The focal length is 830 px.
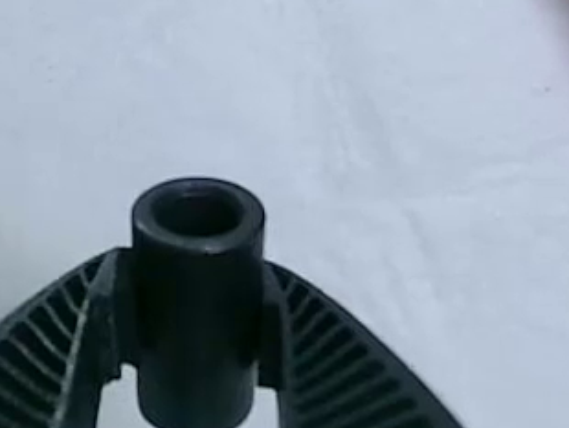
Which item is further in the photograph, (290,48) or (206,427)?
(290,48)

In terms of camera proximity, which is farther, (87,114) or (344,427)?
(87,114)

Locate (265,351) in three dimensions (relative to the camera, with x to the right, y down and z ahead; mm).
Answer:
(-3, 22, 137)

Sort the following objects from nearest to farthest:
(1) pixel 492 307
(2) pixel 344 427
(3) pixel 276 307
1. (2) pixel 344 427
2. (3) pixel 276 307
3. (1) pixel 492 307

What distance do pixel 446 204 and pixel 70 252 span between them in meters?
0.110

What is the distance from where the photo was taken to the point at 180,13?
0.265 m

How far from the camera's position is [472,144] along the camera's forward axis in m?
0.246

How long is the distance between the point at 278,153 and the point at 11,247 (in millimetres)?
84

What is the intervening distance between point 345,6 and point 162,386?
0.162m

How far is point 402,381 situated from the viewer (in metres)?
0.105

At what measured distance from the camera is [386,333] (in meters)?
0.228

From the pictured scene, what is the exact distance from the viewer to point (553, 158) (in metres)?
0.243

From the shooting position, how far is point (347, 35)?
0.851 feet

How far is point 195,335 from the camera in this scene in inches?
5.11

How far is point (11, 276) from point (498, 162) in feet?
0.475

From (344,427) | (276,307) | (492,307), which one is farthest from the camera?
(492,307)

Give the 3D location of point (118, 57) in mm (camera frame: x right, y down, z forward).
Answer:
(-53, -50, 261)

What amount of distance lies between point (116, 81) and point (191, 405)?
145 millimetres

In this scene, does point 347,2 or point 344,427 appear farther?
point 347,2

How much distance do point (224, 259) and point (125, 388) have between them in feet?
0.379

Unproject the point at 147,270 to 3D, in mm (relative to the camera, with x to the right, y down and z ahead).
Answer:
(-21, 9, 127)

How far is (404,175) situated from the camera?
243mm

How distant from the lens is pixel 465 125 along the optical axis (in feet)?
0.812
